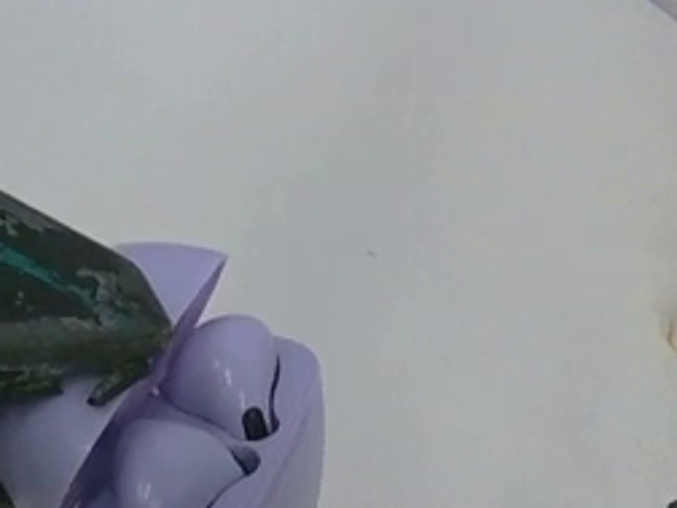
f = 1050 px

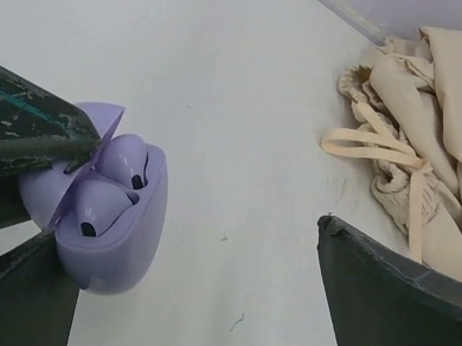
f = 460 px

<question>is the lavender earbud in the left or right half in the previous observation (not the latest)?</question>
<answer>left</answer>
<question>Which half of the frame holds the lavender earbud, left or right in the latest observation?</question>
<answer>left</answer>
